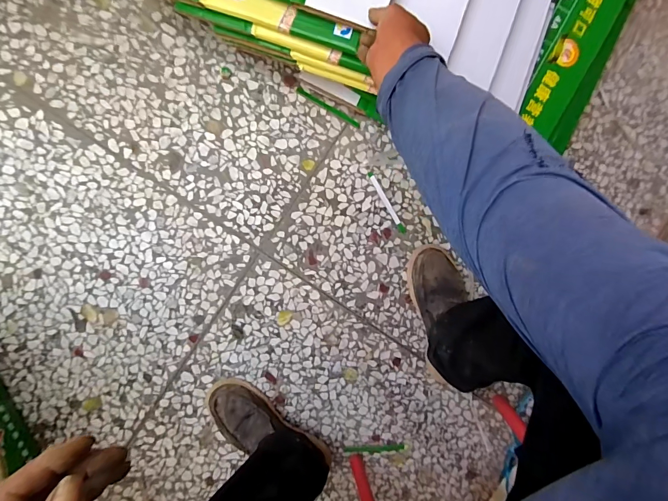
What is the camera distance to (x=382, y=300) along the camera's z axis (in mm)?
700

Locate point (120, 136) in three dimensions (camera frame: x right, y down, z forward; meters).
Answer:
(-0.379, -0.202, 0.637)

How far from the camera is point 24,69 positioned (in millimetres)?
614

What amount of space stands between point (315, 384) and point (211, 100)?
1.852 ft

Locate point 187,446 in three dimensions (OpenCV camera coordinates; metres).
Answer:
(-0.280, 0.374, 0.686)

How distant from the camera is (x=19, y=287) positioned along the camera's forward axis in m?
0.64

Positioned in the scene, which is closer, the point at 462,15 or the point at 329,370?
the point at 462,15

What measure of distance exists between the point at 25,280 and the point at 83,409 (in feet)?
0.84

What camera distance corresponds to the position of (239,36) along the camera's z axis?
1.859 feet

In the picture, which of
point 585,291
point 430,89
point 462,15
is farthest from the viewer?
point 462,15

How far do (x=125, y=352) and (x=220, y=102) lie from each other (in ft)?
1.61

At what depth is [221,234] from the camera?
26.24 inches

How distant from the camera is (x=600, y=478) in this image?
0.17 metres

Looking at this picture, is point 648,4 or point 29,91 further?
point 648,4

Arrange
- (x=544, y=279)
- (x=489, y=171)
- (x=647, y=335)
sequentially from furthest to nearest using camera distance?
(x=489, y=171) > (x=544, y=279) > (x=647, y=335)

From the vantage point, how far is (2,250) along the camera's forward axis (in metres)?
0.63

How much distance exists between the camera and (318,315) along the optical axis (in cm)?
69.3

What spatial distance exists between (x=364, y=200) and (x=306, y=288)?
0.20 meters

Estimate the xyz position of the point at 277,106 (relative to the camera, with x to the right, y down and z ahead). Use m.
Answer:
(-0.103, -0.265, 0.660)

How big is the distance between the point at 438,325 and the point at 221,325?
39.6 cm

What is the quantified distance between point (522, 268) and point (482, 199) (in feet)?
0.21

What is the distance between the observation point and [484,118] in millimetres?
304
